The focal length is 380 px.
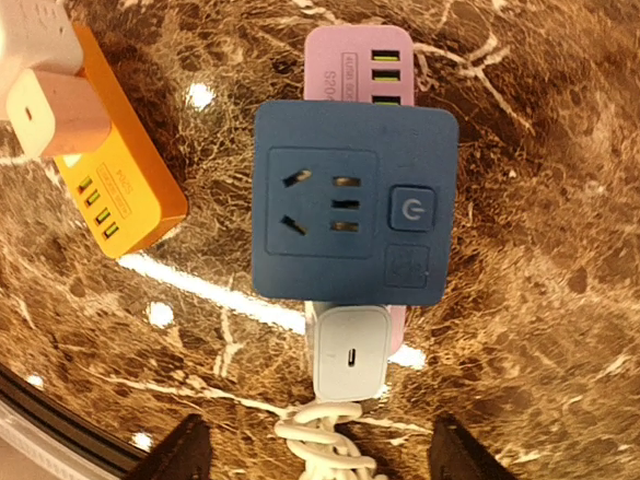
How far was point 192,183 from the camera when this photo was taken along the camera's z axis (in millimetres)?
204

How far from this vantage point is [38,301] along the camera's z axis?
0.785 feet

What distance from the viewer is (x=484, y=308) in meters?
0.198

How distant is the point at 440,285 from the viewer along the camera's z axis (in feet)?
0.353

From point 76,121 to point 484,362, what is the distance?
257 millimetres

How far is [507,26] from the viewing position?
0.166m

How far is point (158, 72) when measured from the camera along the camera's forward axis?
0.194 meters

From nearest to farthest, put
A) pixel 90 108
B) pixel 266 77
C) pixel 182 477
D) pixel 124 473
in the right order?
pixel 182 477 → pixel 90 108 → pixel 266 77 → pixel 124 473

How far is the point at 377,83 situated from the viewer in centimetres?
15.4

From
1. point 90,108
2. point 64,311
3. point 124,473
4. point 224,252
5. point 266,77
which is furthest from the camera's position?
point 124,473

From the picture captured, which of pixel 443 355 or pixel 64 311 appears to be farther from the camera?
pixel 64 311

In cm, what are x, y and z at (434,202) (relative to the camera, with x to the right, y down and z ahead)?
(3.3, -1.1, 10.3)

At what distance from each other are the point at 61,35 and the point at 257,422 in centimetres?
26.4

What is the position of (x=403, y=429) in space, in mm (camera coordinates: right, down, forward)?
(54, 123, 219)

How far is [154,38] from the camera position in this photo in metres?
0.190

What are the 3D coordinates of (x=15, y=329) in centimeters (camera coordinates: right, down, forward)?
(-27.0, 7.8, 25.1)

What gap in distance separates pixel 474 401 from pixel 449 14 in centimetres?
22.9

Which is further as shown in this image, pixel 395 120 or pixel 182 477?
pixel 395 120

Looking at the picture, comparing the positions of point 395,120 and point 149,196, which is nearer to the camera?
point 395,120

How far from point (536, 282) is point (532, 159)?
70 mm

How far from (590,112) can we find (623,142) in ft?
0.098

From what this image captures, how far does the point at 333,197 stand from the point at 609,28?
213 mm

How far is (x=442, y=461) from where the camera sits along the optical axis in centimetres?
8.1
